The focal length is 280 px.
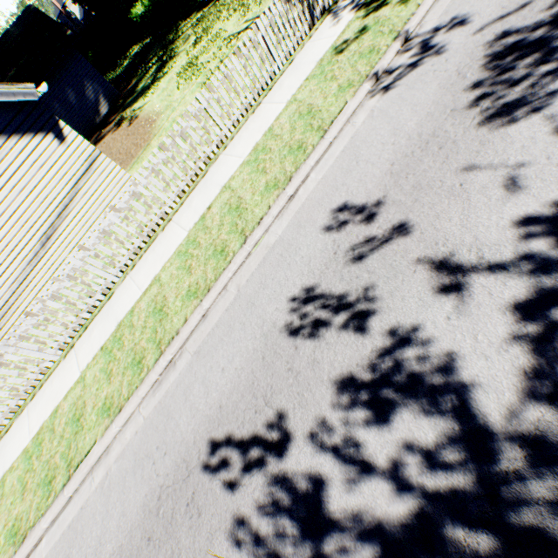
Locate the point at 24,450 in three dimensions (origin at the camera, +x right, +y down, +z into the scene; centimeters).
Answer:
(-554, 374, 609)

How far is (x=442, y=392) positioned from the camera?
283 cm

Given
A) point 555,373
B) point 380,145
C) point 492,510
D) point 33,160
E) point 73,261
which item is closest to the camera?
point 492,510

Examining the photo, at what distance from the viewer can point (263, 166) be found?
6.18m

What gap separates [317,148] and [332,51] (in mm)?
3410

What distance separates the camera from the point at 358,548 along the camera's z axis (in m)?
2.63

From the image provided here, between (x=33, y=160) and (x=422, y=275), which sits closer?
(x=422, y=275)

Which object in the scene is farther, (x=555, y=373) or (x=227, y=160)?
(x=227, y=160)

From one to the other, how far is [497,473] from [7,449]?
9.44 meters

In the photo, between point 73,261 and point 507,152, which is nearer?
point 507,152

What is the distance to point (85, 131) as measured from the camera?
1947cm

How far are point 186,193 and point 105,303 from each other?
143 inches

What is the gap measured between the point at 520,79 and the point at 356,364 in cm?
461

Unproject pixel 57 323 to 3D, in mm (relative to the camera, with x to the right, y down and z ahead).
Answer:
(-5486, 1089, 6898)

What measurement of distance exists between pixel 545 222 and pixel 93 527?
7.43 metres

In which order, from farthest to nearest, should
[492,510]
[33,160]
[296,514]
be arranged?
[33,160], [296,514], [492,510]

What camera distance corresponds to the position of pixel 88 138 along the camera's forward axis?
1917cm

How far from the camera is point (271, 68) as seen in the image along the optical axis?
784 cm

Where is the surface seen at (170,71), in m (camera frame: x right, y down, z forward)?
(-5.98, -11.47, 15.38)

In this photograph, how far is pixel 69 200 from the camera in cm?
845

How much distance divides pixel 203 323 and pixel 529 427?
448 cm

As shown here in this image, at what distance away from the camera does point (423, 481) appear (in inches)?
103

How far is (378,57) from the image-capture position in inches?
226
